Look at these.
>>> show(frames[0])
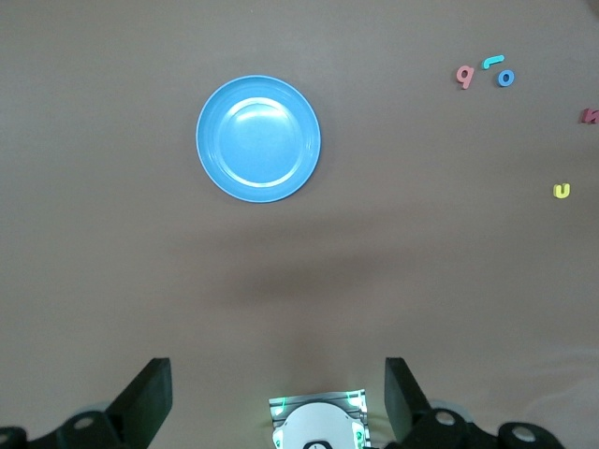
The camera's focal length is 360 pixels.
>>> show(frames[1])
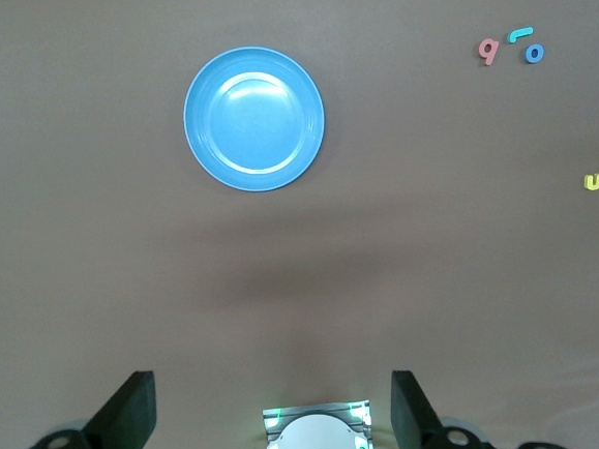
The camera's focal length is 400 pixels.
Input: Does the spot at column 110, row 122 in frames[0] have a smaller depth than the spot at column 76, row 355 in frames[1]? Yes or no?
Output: yes
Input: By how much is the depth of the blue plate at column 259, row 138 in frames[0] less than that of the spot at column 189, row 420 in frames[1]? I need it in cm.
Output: 12.9cm
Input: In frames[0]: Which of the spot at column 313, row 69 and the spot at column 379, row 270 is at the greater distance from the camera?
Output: the spot at column 379, row 270
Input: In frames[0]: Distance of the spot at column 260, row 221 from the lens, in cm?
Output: 63.3cm
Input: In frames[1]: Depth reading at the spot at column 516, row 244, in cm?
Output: 64.5cm
